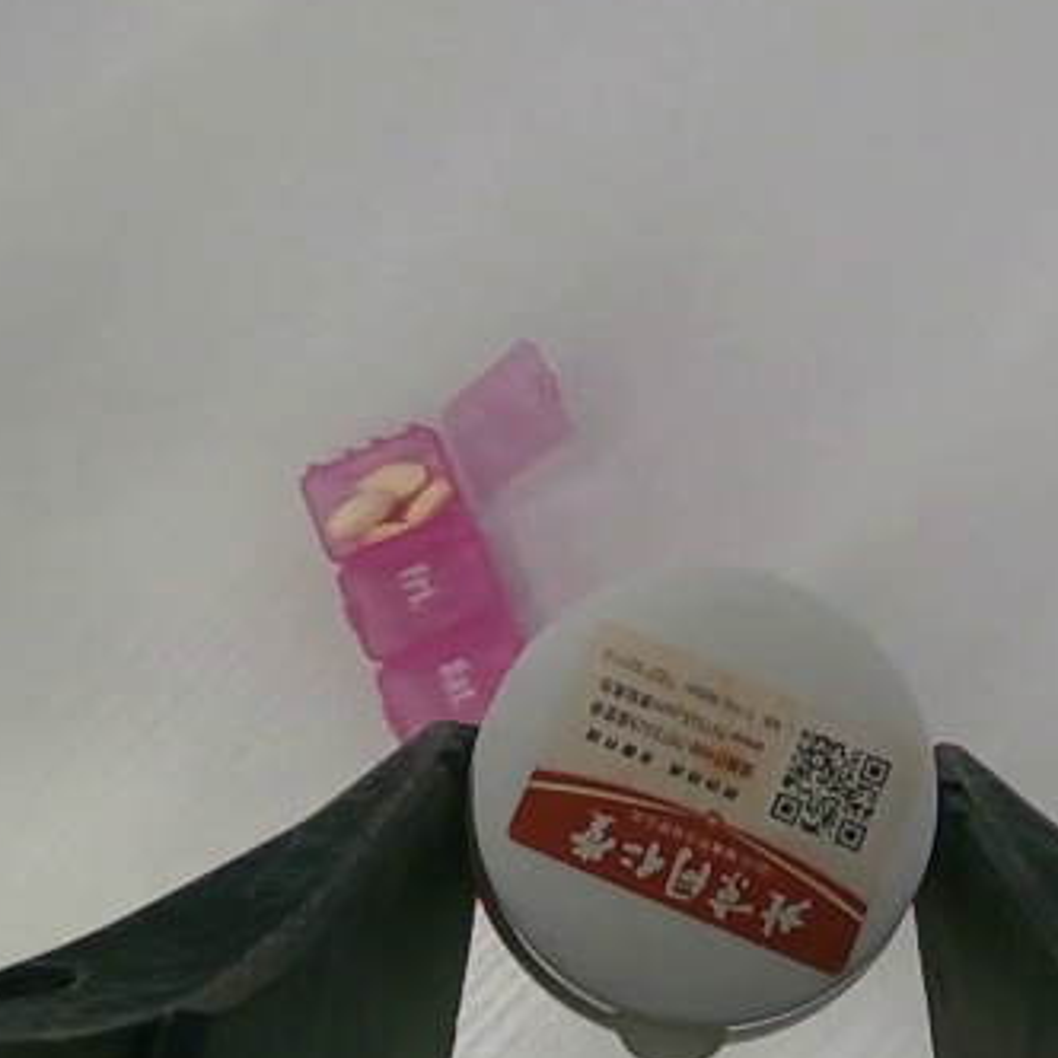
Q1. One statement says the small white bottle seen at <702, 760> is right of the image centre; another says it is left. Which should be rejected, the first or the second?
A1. the second

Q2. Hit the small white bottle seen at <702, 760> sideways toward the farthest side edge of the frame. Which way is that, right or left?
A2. left

